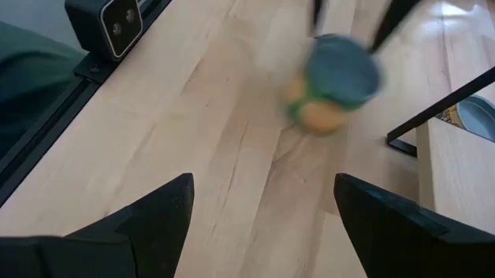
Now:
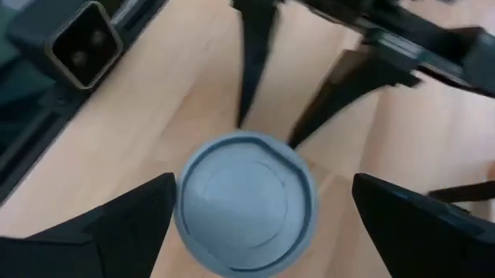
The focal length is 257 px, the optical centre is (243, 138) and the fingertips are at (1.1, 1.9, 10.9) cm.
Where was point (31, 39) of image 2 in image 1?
[86, 7]
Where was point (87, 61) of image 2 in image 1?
[120, 33]
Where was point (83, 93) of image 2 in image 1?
[113, 63]
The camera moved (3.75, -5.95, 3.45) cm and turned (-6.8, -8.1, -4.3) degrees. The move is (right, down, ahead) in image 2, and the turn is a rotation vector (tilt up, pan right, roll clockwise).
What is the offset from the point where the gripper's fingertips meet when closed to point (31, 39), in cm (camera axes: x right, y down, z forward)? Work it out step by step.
Same point in image 1: (86, 7)
Lens distortion: small
With the camera's turn undone = (86, 7) rotated by (6.8, 8.1, 4.3) degrees = (134, -33)
Disparity in x = 134 - 31 = 103 px
Pixels from centre = 134 - 243 = -109 px
Depth = (focal length * move right - pixels from centre * move ahead) / disparity = (257 * 3.75 - (-109) * 3.45) / 103 = (963.75 - (-376.05)) / 103 = 1339.8 / 103 = 13.0 cm
Right of the camera ~ -10.9 cm
Down from the camera ~ -5.1 cm
Offset = (right, down, depth) - fingertips = (-10.9, -5.1, 13.0) - (1.1, 1.9, 10.9) = (-12.0, -7.0, 2.1) cm
Between the fingers? no
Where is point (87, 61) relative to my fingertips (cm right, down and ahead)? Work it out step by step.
Same point in image 1: (120, 33)
Lens distortion: small
With the camera's turn undone = (120, 33) rotated by (6.8, 8.1, 4.3) degrees = (166, -5)
Disparity in x = 166 - 87 = 79 px
Pixels from centre = 166 - 243 = -77 px
Depth = (focal length * move right - pixels from centre * move ahead) / disparity = (257 * 3.75 - (-77) * 3.45) / 79 = (963.75 - (-265.65)) / 79 = 1229.4 / 79 = 15.6 cm
Right of the camera = (x - centre x) * depth / focal length = (87 - 243) * 15.6 / 257 = -9.5 cm
Down from the camera = (y - centre y) * depth / focal length = (61 - 138) * 15.6 / 257 = -4.7 cm
Offset = (right, down, depth) - fingertips = (-9.5, -4.7, 15.6) - (1.1, 1.9, 10.9) = (-10.6, -6.6, 4.7) cm
Between the fingers? no
